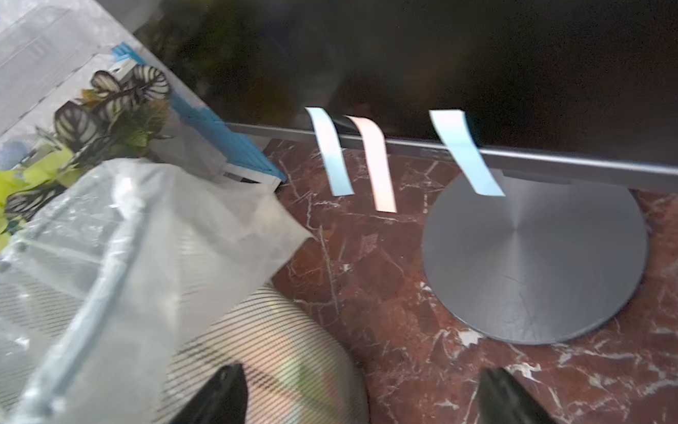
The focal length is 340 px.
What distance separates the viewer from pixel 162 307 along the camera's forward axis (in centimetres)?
16.1

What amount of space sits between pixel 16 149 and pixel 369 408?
20.11 inches

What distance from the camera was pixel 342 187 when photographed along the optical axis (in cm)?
29.3

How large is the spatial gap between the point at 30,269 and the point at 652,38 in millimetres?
407

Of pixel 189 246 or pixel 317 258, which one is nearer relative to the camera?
pixel 189 246

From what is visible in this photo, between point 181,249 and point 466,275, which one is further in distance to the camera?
point 466,275

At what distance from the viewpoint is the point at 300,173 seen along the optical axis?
2.051 ft

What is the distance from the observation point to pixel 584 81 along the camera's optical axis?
4.71 inches

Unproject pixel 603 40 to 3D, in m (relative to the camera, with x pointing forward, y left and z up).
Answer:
(0.104, -0.087, 0.052)

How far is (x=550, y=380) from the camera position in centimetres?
27.3

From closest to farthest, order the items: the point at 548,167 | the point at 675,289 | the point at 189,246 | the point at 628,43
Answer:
1. the point at 628,43
2. the point at 548,167
3. the point at 189,246
4. the point at 675,289

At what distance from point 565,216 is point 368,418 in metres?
0.254

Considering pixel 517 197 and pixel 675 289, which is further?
pixel 517 197

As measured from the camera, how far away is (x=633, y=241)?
272 mm

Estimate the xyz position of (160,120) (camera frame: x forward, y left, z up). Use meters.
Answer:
(0.513, 0.259, 0.126)

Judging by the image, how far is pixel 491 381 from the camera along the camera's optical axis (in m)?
0.088

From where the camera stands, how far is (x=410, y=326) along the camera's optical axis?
362mm

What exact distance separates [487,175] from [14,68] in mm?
687

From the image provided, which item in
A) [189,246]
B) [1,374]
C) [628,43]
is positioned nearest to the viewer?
[628,43]

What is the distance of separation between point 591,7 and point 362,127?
0.526ft

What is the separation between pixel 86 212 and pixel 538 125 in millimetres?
328

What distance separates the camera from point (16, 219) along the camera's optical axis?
477 mm

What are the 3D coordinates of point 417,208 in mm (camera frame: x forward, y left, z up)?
(435, -100, 5)
